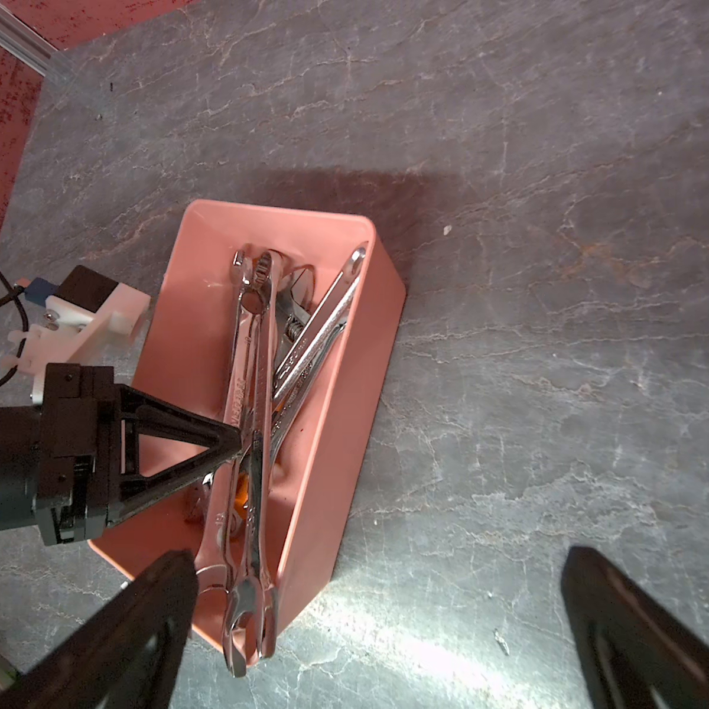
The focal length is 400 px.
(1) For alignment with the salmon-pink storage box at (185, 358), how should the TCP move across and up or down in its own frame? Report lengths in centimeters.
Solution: 15.0 centimeters to the left, then 5.8 centimeters down
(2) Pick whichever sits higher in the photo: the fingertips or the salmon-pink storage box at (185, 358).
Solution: the salmon-pink storage box at (185, 358)
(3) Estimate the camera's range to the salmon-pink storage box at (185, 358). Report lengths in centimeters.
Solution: 31.2 centimeters
